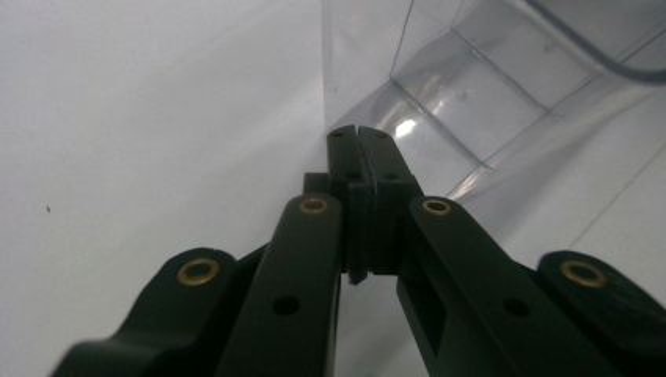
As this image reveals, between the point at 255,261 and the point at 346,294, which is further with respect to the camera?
the point at 346,294

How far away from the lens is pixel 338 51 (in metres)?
0.160

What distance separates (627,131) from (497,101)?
0.190ft

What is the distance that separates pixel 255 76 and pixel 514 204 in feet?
0.409

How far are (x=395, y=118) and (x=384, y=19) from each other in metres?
0.055

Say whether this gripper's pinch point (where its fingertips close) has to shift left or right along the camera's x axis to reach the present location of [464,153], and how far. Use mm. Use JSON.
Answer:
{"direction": "right", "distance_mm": 51}

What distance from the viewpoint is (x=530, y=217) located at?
13.7 cm

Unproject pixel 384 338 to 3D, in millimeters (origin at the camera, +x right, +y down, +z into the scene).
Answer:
(18, 54, 123)

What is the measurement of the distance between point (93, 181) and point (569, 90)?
0.696 feet

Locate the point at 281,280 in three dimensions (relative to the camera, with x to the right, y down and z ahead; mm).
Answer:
(-9, 16, 60)

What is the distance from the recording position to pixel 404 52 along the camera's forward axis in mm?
161

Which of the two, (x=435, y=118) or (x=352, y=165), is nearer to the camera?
(x=352, y=165)

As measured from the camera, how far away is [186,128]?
0.147 metres

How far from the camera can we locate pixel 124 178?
140 mm

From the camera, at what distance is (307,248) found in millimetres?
68

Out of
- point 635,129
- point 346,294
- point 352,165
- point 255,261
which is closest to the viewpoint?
point 255,261

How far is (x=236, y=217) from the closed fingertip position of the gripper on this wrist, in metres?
0.054

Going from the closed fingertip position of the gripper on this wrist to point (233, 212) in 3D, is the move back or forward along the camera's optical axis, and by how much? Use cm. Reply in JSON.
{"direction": "forward", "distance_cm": 2.8}

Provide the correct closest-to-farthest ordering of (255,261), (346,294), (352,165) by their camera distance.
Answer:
(255,261) < (352,165) < (346,294)

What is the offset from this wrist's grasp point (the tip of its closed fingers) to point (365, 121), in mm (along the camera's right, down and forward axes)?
(9, -24, 39)

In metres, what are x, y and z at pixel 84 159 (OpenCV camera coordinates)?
(-0.104, -0.012, 0.142)

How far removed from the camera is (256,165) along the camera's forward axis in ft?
0.466

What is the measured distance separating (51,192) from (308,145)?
0.350 feet

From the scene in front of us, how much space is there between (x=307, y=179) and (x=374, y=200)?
0.022 m

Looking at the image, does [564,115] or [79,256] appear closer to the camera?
[79,256]

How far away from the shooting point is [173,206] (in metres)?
0.137

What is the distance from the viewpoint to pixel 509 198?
5.48 inches
